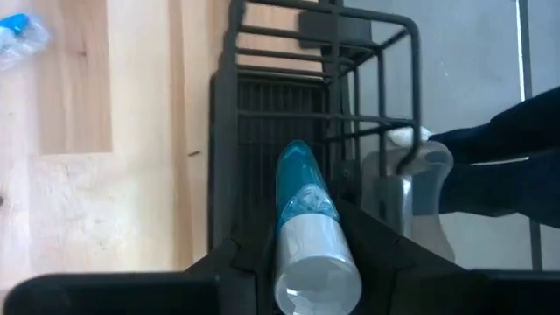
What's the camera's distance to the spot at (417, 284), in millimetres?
about 52 mm
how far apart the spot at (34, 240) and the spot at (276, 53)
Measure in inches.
about 7.1 in
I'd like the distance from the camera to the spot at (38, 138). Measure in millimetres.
about 159 mm
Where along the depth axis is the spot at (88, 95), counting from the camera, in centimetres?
about 16.7 cm
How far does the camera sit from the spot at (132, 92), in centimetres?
about 17.3 cm
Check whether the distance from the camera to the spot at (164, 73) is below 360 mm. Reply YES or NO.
YES
